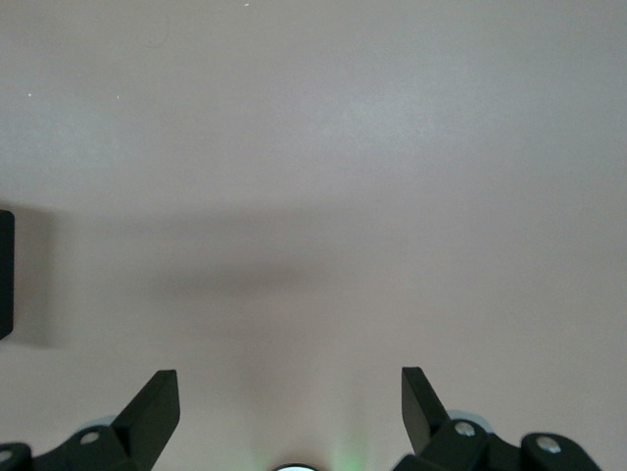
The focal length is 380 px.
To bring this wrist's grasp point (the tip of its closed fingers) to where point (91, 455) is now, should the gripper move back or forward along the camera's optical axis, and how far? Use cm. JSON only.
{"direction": "back", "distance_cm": 6.8}

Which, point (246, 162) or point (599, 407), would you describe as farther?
point (599, 407)

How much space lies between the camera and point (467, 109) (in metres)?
0.565

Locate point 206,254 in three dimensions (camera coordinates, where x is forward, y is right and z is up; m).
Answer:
(0.627, -0.181, -0.029)

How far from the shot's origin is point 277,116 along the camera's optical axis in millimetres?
577

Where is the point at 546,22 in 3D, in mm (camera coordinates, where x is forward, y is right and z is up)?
(537, 329, 307)

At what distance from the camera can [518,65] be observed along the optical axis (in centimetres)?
55.0

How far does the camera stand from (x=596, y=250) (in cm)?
60.2

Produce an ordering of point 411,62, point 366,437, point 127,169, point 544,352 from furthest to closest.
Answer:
point 366,437
point 544,352
point 127,169
point 411,62

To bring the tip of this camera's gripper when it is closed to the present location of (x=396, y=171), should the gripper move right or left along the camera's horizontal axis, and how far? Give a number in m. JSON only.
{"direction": "right", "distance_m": 0.135}

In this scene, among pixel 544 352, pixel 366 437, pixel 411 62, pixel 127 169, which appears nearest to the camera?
pixel 411 62

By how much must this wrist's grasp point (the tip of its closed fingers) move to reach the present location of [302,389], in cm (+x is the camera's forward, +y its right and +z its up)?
(50.7, -1.4, -21.0)

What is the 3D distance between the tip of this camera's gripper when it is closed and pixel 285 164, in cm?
46.3

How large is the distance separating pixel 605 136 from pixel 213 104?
1.957 ft

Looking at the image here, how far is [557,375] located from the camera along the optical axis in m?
0.648

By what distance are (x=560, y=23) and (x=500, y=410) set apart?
62.6cm

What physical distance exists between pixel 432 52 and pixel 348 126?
0.525ft

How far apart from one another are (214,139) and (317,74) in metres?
0.187

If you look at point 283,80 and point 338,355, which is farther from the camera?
point 338,355

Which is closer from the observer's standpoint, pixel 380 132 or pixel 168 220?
pixel 380 132

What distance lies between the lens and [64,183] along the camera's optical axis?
2.000 ft

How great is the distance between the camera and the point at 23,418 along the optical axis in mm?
704

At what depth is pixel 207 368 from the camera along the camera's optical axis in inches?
26.34

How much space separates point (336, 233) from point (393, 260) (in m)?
0.103

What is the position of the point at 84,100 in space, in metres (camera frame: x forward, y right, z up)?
(0.582, -0.358, 0.211)

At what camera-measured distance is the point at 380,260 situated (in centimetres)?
61.8

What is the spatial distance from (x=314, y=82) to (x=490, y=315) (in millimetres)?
469
